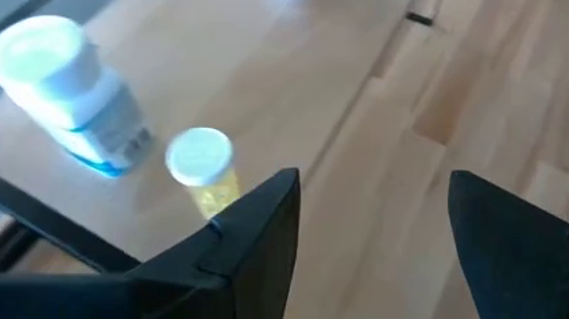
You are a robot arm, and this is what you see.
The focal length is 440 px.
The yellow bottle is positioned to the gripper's left.
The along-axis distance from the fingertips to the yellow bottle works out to 6.9 centimetres.
